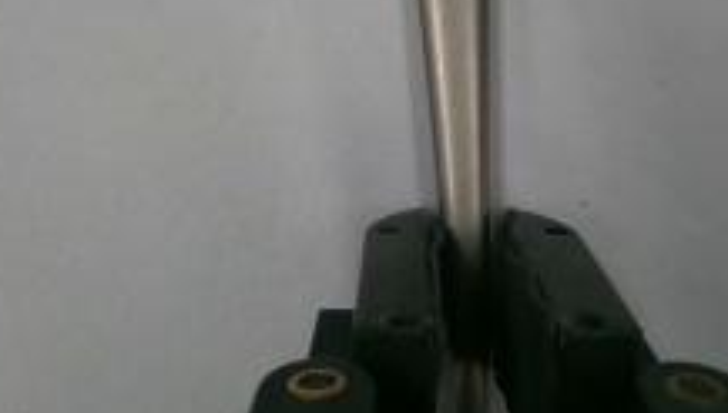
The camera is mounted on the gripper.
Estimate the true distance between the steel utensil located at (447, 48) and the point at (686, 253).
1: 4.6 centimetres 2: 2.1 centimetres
1
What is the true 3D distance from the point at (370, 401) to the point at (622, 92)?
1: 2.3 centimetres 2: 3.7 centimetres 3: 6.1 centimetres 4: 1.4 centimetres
3
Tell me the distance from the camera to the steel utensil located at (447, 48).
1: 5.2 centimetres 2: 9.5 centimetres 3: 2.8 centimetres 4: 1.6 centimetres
2
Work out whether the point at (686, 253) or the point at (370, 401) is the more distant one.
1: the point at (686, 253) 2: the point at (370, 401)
1
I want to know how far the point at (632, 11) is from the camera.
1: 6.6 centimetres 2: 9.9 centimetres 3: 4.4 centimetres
2
